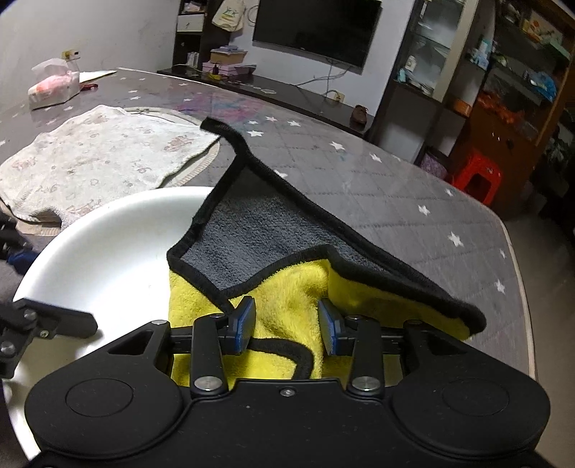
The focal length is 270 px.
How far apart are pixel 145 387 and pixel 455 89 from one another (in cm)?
216.1

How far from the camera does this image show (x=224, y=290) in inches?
5.82

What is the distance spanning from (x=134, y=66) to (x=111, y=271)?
8.088 ft

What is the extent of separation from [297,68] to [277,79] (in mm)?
226

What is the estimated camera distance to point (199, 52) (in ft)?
6.26

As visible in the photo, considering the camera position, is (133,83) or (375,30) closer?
(133,83)

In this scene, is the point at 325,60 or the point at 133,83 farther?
the point at 325,60

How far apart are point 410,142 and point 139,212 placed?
2.10 meters

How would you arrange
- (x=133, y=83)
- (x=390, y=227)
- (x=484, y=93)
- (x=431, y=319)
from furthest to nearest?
(x=484, y=93), (x=133, y=83), (x=390, y=227), (x=431, y=319)

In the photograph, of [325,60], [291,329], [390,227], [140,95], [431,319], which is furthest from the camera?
[325,60]

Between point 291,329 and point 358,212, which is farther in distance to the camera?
point 358,212

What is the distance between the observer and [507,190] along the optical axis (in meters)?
1.61

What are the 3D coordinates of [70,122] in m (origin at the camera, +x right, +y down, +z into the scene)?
(-0.367, -0.195, 0.310)

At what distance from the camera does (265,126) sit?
0.40m

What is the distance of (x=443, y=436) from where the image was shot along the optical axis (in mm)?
34

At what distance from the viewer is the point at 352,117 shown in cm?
172.0

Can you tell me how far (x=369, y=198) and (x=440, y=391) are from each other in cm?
28.3

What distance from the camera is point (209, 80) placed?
1.83 m

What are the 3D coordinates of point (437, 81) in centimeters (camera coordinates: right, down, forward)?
(94.0, -98.3, 127.6)

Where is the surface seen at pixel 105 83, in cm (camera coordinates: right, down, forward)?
(-47.0, -39.9, 48.7)

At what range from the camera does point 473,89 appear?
1373 millimetres

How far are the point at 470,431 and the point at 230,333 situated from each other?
0.08 metres

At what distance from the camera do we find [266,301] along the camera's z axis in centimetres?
14.0
